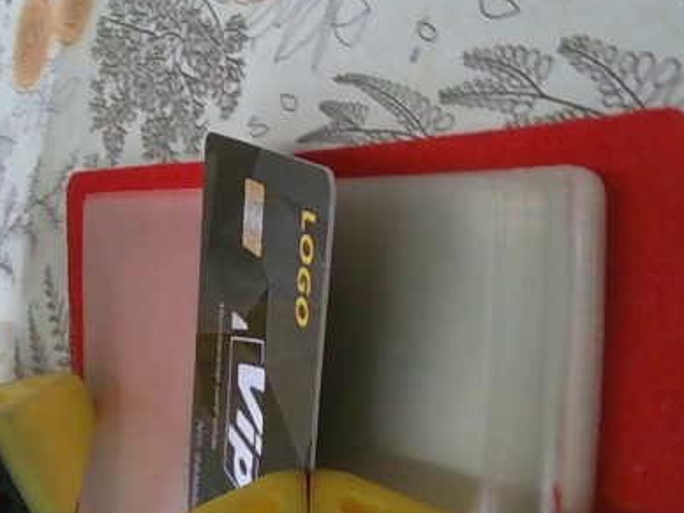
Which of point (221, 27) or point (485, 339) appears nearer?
point (485, 339)

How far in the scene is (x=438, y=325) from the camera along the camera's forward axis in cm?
9.5

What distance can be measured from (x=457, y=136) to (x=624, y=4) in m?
0.027

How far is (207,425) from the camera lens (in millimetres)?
121

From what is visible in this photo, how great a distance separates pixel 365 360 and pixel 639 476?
40mm

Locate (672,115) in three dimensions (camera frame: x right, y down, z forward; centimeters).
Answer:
(3.7, -1.6, 8.0)

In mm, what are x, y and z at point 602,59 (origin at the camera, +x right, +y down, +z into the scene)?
(33, -25, 89)

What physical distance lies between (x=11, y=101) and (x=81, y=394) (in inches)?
5.81

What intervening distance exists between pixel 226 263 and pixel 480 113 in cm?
4.7

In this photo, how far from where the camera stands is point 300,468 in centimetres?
9.5

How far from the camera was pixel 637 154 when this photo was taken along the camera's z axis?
82 mm

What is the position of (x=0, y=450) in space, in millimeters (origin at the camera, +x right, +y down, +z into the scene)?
(-71, 40, 139)

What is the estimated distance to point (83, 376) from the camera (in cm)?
17.7

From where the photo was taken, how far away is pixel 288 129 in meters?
0.134

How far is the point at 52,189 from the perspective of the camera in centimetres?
22.4

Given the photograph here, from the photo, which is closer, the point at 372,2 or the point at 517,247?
the point at 517,247

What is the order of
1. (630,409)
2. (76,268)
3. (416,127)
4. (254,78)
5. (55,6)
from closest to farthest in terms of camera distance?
(630,409)
(416,127)
(254,78)
(76,268)
(55,6)

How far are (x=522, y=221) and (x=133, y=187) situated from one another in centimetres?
10.5

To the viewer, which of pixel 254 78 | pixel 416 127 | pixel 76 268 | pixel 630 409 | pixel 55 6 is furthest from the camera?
pixel 55 6

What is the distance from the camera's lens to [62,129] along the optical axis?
0.221m

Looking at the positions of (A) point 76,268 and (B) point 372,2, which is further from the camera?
(A) point 76,268

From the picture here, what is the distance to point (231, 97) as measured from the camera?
0.149 meters
